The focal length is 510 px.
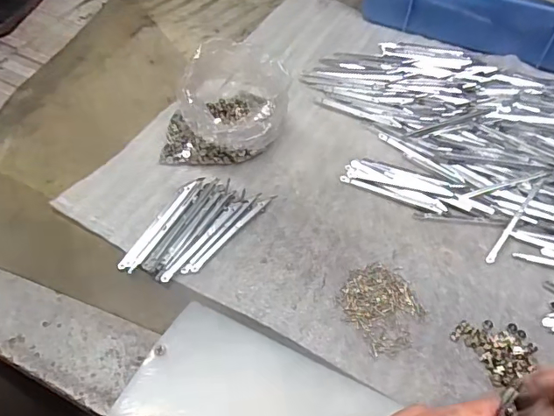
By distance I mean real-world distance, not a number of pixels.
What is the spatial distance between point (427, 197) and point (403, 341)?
133mm

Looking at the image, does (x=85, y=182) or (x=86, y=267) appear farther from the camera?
(x=85, y=182)

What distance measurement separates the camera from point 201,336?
347 mm

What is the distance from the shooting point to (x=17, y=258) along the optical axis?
389mm

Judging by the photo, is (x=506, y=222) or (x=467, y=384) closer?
(x=467, y=384)

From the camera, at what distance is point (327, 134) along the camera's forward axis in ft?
1.594

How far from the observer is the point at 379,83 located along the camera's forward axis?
1.650 feet

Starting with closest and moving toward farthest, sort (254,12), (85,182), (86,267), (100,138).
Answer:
(86,267) < (85,182) < (100,138) < (254,12)

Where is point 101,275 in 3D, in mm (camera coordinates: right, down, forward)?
(-131, 50, 382)

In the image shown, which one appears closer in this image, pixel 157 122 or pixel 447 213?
pixel 447 213

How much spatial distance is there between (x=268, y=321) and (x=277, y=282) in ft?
0.109

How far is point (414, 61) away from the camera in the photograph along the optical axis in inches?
20.55

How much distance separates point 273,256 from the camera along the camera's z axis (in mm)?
401

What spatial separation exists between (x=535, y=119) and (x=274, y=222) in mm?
254

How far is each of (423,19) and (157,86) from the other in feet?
0.984

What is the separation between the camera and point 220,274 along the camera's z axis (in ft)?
1.274

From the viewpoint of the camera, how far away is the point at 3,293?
1.224 ft

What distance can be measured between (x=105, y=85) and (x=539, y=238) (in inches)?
16.51

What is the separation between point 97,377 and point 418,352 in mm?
219

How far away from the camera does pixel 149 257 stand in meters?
0.388

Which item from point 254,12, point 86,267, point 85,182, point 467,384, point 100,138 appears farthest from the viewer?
point 254,12

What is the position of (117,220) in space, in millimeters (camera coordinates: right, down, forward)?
(-128, 10, 410)

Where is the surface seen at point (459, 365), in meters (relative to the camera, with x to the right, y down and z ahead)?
(0.125, 0.108, 0.352)
